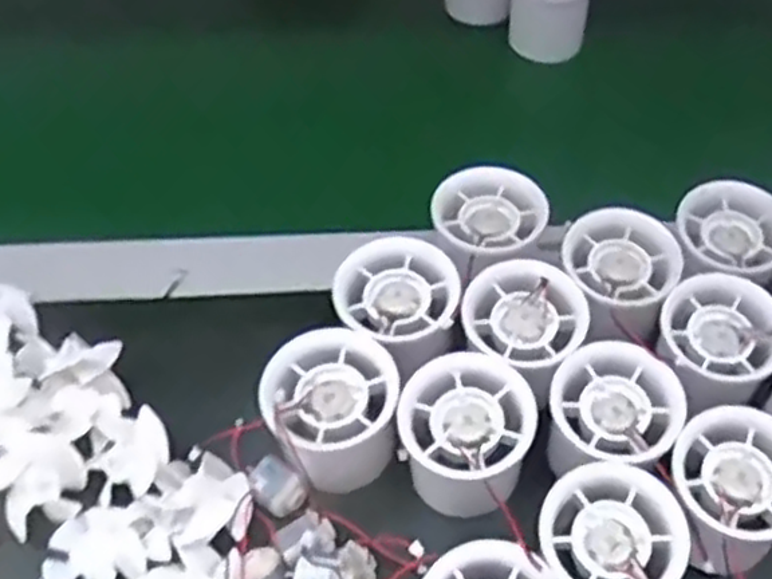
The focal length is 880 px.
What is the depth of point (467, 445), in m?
0.361
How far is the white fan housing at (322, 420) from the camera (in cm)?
38.7
